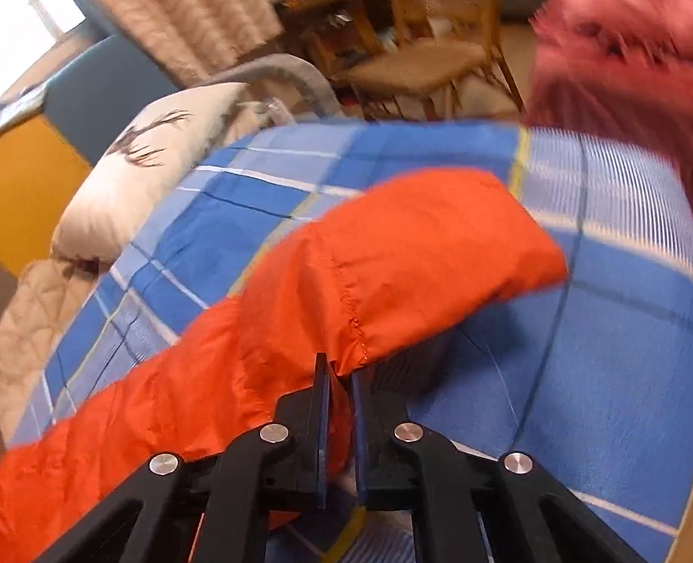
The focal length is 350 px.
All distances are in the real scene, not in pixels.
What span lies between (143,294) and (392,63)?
865mm

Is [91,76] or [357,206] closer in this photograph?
[357,206]

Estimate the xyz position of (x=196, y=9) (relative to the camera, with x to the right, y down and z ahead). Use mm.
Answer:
(-496, -907, 845)

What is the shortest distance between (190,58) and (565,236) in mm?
1188

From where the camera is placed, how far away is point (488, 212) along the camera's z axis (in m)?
0.123

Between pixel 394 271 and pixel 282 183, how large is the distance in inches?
7.81

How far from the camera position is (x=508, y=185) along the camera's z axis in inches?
7.42

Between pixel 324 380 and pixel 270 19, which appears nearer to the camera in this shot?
pixel 324 380

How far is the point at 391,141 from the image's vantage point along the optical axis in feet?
0.865

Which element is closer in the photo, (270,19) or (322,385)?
(322,385)

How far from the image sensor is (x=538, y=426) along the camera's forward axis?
115 millimetres

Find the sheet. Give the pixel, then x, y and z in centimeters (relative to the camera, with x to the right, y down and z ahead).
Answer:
[597,353], at (10.5, 3.0, 11.9)

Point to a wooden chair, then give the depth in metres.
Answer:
(426, 61), 0.773 metres

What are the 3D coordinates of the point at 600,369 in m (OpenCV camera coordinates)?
(0.104, 0.036, 0.115)

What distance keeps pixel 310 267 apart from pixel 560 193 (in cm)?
14.7

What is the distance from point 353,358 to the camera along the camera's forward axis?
10.9 cm

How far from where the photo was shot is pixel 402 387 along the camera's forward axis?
0.481ft

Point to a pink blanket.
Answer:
(684,84)

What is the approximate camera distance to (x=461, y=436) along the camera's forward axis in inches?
4.92

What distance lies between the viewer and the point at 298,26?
3.853ft
